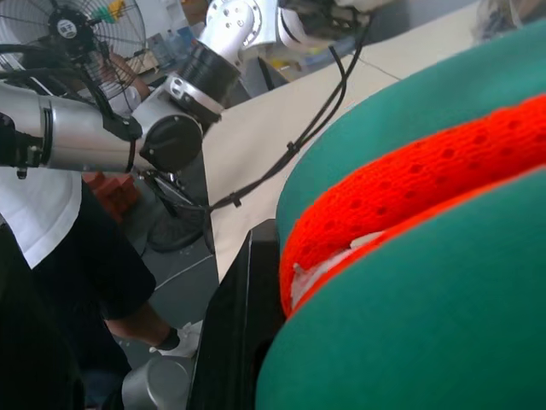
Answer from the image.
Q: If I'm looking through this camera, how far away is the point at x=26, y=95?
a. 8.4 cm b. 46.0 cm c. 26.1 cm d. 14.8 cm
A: c. 26.1 cm
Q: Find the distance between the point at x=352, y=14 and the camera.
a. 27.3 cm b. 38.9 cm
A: a. 27.3 cm
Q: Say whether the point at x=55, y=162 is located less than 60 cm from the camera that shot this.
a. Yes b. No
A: a. Yes
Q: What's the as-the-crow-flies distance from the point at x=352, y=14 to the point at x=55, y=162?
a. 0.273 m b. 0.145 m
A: a. 0.273 m
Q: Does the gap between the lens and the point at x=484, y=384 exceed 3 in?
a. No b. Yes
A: a. No
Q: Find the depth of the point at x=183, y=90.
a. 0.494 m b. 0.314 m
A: b. 0.314 m
